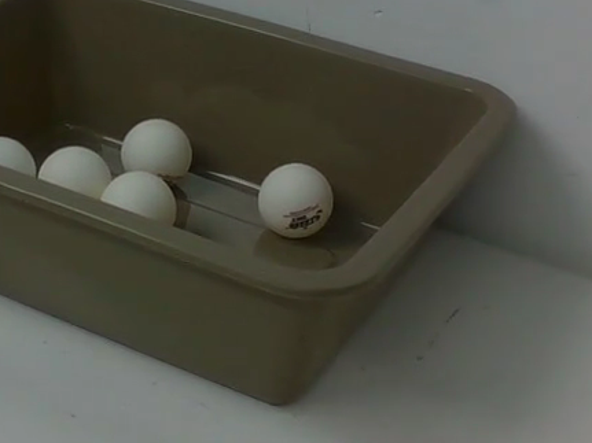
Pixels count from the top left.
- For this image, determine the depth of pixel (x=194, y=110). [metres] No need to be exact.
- 0.73 m, roughly.
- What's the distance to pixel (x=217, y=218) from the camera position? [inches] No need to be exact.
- Looks like 28 in.
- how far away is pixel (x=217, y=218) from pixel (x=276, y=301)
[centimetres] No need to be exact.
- Looks like 20 cm.
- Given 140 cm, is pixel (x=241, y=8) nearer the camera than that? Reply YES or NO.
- YES.
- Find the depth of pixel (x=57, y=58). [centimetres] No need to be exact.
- 76 cm or so.
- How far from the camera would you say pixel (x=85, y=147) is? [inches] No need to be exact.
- About 30 in from the camera.
